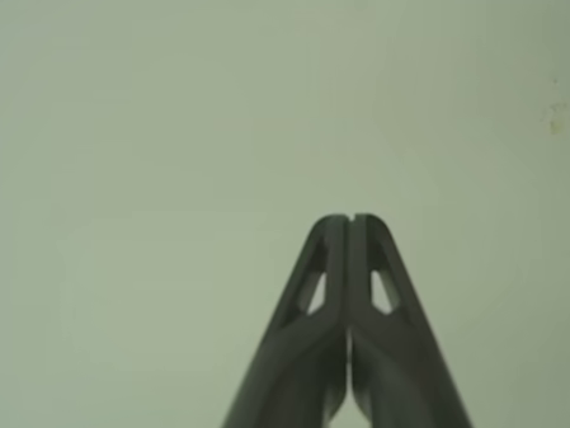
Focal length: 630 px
<question>What is the distance between the camera and the spot at (51, 278) (centimetres)?</question>
<answer>The camera's distance to the spot at (51, 278) comes out to 63.2 cm.</answer>
<question>Range to the spot at (467, 17) (centimetres)?</question>
<answer>The spot at (467, 17) is at a depth of 53.4 cm.</answer>
<question>Say the depth of the spot at (367, 118). In centimetres, please.</question>
<answer>From the viewpoint of this photo, the spot at (367, 118) is 57.3 cm away.</answer>
<question>How far away does the spot at (187, 133) sit from the point where this was shot (centimetres)?</question>
<answer>Looking through the camera, the spot at (187, 133) is about 57.7 cm away.</answer>
<question>Quick check: how far is the spot at (467, 17) from the spot at (187, 133) (centimetres)?</question>
<answer>Measured in 3D, the distance from the spot at (467, 17) to the spot at (187, 133) is 27.0 cm.</answer>
